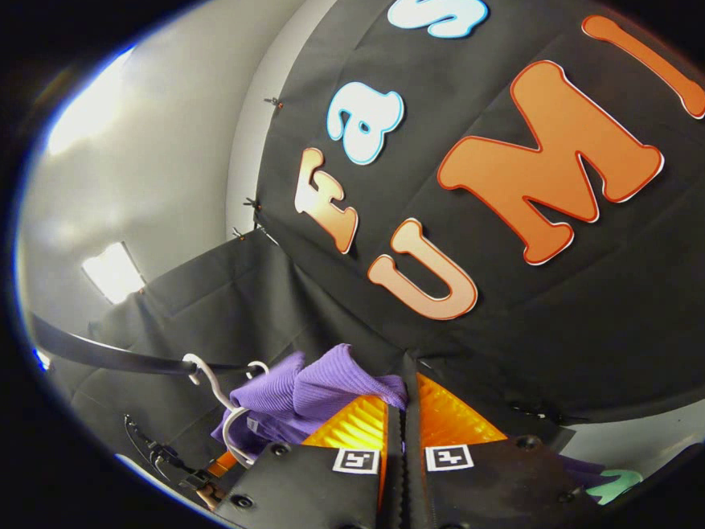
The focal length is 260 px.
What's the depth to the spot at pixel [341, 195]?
80 cm
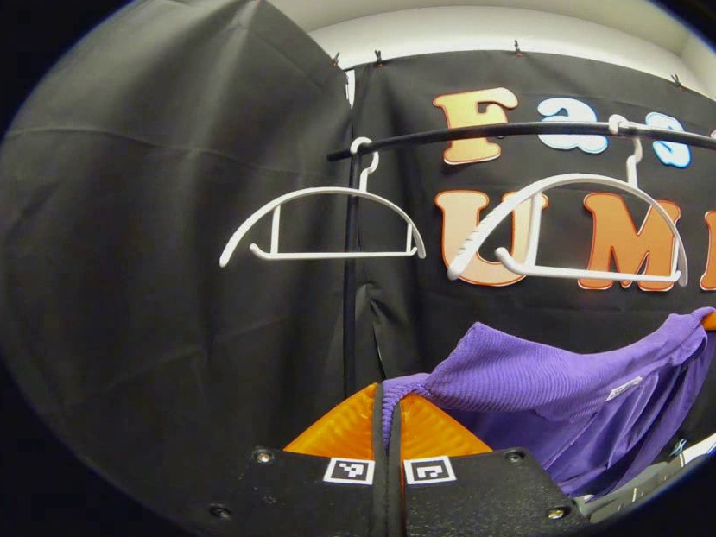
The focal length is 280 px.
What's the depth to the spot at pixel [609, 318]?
52 cm
